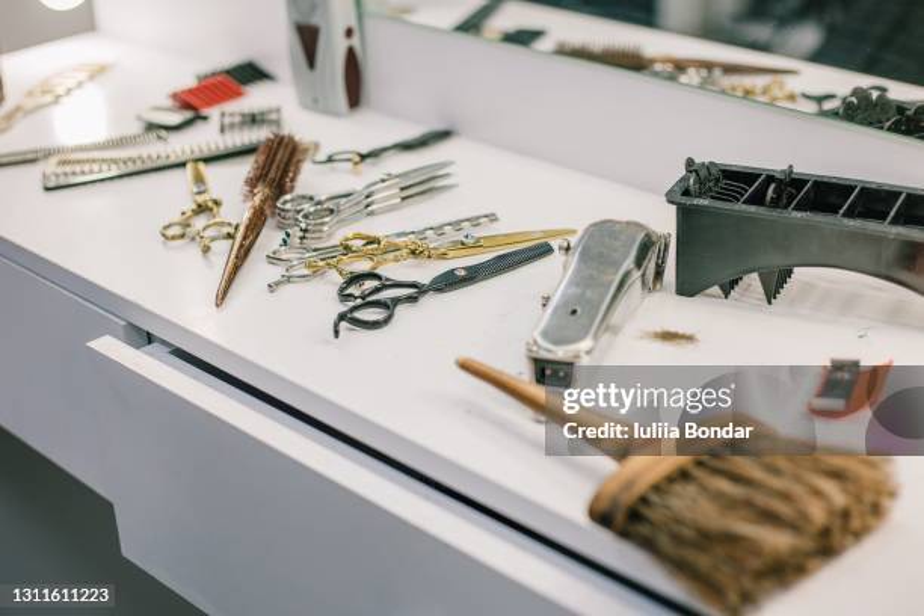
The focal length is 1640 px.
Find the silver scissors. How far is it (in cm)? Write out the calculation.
Position in the image: (363, 201)
Endpoints: (292, 230), (450, 174)
Apparent size = sqrt((450 - 292)^2 + (230 - 174)^2) = 168 px
True size: about 12.9 cm
Distance from the camera = focal length * true size / apparent size = 1640 * 12.9 / 168 = 125.9 cm
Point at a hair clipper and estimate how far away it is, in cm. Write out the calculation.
Position in the image: (595, 295)
Endpoints: (536, 381), (645, 227)
Apparent size = sqrt((645 - 536)^2 + (381 - 227)^2) = 189 px
True size: about 12.2 cm
Distance from the camera = focal length * true size / apparent size = 1640 * 12.2 / 189 = 105.9 cm
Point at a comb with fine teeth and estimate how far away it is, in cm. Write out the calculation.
Position in the image: (142, 160)
Endpoints: (43, 177), (264, 138)
Apparent size = sqrt((264 - 43)^2 + (177 - 138)^2) = 224 px
True size: about 18.5 cm
Distance from the camera = focal length * true size / apparent size = 1640 * 18.5 / 224 = 135.4 cm
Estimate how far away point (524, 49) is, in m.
1.34
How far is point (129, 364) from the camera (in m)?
1.10
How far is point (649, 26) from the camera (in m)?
1.31
